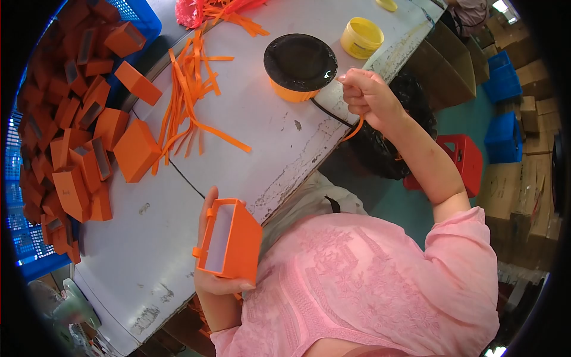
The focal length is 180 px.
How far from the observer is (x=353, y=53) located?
311mm

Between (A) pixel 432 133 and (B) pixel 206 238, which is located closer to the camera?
(B) pixel 206 238

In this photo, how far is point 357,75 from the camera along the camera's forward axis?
220mm

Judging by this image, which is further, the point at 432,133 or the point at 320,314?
the point at 432,133

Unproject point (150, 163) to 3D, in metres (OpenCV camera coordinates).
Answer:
(-0.261, -0.020, 0.281)

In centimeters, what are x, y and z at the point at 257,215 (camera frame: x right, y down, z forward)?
(-5.1, 7.2, 31.1)

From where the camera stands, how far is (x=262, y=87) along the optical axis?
31.6cm

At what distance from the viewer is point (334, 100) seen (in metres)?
0.33

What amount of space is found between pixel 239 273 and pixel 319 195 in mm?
295

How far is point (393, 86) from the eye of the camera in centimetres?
71.7

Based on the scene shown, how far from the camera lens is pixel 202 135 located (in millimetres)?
304

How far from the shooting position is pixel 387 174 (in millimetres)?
677

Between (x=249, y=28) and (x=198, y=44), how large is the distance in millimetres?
121

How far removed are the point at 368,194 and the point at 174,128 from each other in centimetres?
113.6

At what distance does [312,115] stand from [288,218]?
24.4 centimetres

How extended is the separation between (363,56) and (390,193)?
1.03 metres

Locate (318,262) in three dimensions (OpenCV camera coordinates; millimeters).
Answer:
(45, 123, 231)

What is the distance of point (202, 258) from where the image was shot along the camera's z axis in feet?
0.58

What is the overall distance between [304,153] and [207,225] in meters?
0.20

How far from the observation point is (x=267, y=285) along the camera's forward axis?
0.24 meters
